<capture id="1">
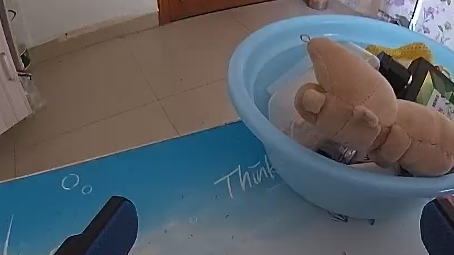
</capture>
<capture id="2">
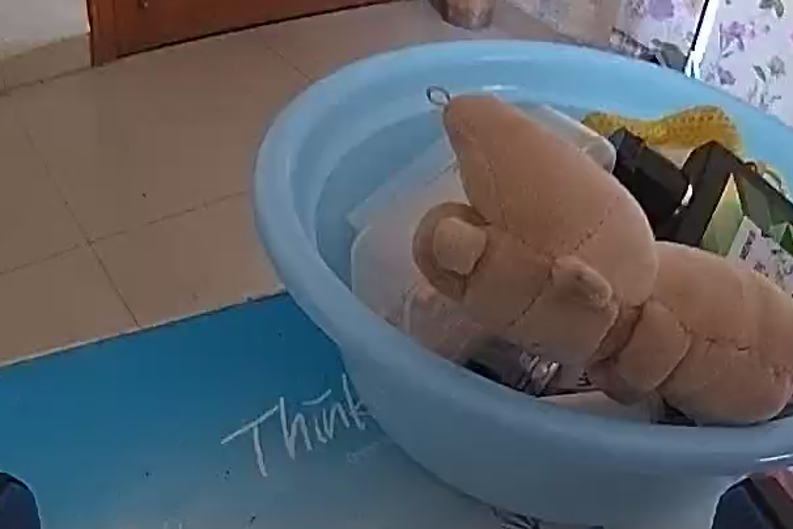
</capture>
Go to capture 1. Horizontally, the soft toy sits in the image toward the right.
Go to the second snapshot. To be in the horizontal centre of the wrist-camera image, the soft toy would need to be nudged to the left.
